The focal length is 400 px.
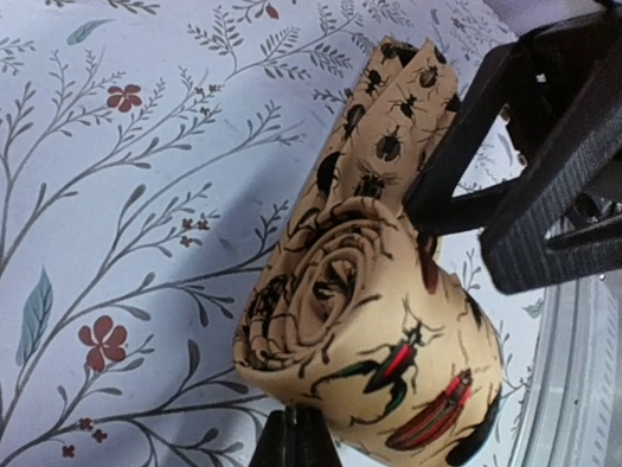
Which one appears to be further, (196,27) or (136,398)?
(196,27)

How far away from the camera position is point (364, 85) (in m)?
0.199

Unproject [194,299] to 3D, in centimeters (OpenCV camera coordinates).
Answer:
(-3.6, 2.1, 12.3)

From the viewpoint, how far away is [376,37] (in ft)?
0.768

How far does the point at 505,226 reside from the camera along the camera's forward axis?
82mm

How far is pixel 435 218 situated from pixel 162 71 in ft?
0.389

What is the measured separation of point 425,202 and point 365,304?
66 millimetres

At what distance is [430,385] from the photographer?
8.3 cm

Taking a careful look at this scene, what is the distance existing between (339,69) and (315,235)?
131mm

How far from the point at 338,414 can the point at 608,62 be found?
106mm

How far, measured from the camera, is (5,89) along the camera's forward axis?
0.357ft

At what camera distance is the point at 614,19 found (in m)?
0.085

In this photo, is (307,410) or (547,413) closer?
(307,410)

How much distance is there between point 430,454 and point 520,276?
49 millimetres

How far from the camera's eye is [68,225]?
10.9cm

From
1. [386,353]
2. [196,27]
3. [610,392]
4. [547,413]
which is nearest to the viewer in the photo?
[386,353]

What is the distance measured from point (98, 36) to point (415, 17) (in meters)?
0.238

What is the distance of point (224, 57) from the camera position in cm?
16.4

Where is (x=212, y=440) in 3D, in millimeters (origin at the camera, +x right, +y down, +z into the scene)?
(-29, 63, 109)

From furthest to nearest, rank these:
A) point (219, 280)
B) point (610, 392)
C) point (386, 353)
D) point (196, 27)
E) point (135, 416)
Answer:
point (610, 392)
point (196, 27)
point (219, 280)
point (135, 416)
point (386, 353)

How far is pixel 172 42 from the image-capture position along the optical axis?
6.02 inches

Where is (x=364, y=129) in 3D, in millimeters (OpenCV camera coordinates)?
(24, -47, 177)

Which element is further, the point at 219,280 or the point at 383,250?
the point at 219,280
